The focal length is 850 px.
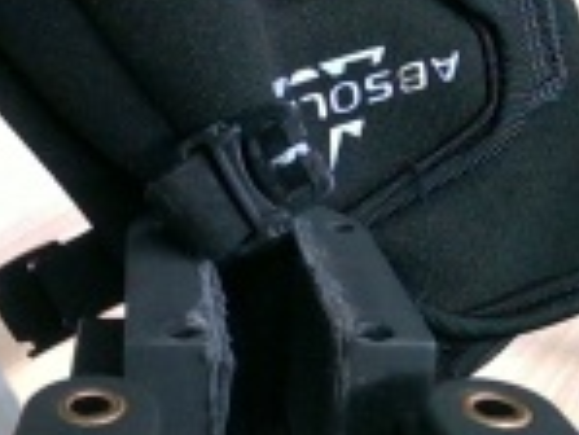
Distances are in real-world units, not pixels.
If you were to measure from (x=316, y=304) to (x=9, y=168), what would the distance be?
0.212 meters

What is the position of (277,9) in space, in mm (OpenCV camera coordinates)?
(-2, -26, 108)

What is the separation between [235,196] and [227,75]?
0.014 meters

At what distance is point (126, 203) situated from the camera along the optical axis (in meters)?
0.105

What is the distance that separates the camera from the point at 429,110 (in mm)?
125

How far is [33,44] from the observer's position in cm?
9.2

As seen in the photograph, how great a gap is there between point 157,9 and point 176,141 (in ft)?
0.050

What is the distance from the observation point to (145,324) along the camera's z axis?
0.262 feet

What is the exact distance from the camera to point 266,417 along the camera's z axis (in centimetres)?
9.9

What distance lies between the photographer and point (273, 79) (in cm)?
10.4

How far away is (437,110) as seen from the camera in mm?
127

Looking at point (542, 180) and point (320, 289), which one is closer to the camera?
point (320, 289)

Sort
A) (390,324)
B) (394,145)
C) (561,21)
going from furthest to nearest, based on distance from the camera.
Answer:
(561,21), (394,145), (390,324)

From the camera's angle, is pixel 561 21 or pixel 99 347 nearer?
pixel 99 347

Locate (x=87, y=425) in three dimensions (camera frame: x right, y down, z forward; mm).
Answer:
(-17, 17, 67)

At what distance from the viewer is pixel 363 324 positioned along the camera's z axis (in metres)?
0.080

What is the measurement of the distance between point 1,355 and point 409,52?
169 millimetres

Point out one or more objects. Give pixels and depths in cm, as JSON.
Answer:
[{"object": "gloves", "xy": [351, 5], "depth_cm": 11.7}]
